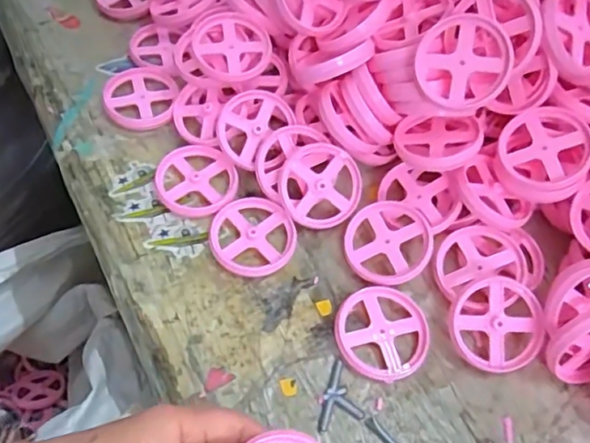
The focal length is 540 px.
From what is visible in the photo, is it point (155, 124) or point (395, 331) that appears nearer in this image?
point (395, 331)

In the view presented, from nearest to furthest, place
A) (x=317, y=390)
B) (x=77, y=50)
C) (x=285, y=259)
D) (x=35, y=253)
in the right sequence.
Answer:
(x=317, y=390) → (x=285, y=259) → (x=77, y=50) → (x=35, y=253)

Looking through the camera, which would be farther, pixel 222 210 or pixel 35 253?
pixel 35 253

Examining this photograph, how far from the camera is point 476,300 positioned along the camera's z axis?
395mm

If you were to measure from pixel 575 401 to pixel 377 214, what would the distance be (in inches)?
7.43

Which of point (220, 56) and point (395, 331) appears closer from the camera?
point (395, 331)

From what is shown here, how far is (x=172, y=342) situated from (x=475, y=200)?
24.9 centimetres

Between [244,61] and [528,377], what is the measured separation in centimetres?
32.9

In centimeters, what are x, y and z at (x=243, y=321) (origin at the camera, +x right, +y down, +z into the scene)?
(-3.7, 7.1, 38.5)

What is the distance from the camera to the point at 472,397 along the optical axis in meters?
0.370

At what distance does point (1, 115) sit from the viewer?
27.43 inches

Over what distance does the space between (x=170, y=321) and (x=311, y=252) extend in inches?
4.61

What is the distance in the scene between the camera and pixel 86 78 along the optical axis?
0.495 metres

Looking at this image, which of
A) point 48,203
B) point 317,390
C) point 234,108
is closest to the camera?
point 317,390

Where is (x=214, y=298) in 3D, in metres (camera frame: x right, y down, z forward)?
(-0.058, 0.056, 0.392)

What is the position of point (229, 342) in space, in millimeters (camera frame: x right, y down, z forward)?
(-45, 83, 375)

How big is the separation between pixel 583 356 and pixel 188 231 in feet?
0.962

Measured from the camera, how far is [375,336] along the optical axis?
379 millimetres

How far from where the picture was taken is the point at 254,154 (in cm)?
44.1

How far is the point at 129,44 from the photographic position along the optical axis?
20.13 inches

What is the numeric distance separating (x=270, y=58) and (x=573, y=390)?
343mm

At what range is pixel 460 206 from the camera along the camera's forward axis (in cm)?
42.4

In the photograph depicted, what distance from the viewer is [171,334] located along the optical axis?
0.373m
